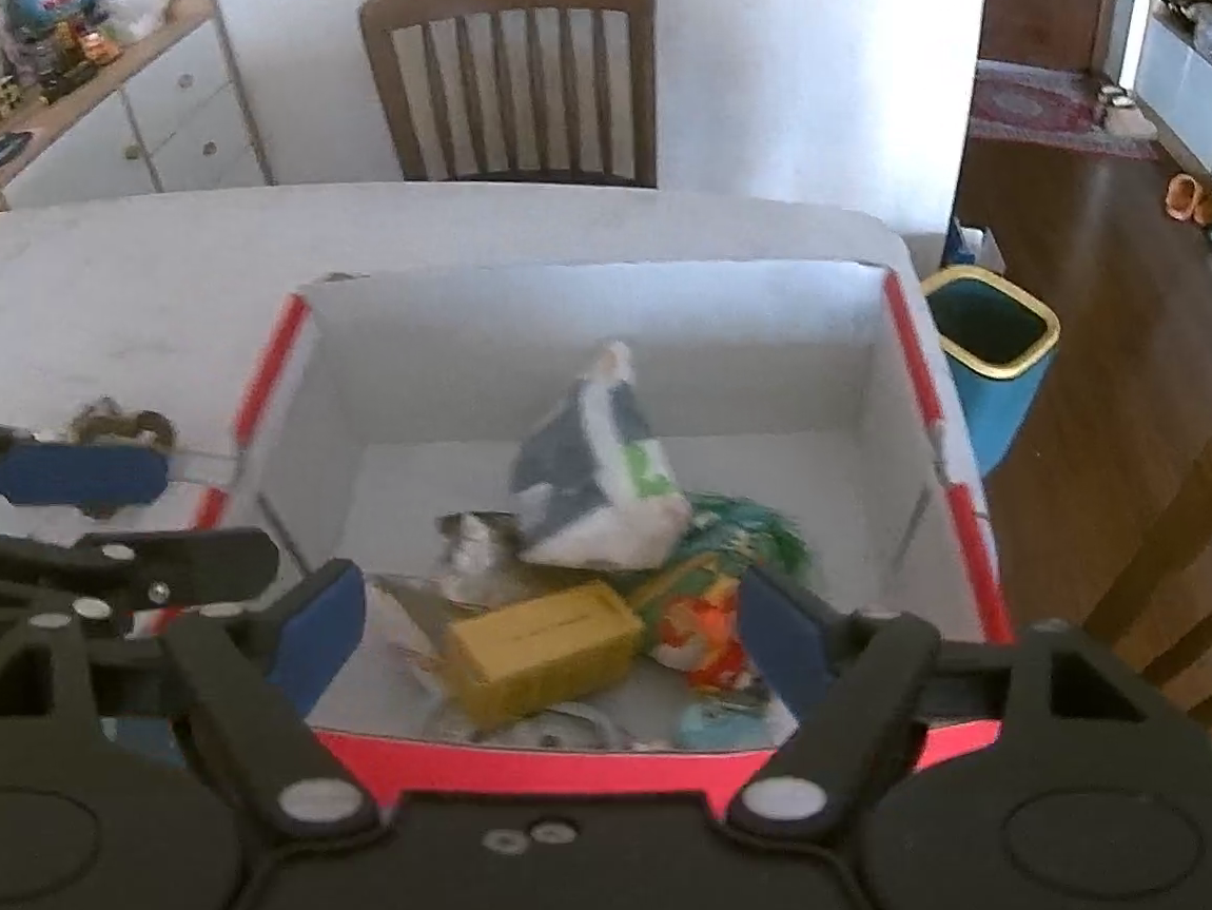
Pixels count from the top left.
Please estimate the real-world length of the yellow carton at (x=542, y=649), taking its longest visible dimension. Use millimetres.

80 millimetres.

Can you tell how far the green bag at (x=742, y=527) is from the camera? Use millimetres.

Around 316 millimetres.

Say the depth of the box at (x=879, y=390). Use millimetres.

Around 344 millimetres.

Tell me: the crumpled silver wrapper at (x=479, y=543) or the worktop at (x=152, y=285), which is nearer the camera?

The nearer one is the crumpled silver wrapper.

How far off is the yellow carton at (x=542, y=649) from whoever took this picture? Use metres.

About 0.275 metres.

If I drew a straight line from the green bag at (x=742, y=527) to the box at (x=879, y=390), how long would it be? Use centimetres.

Best guess: 9.7 centimetres.

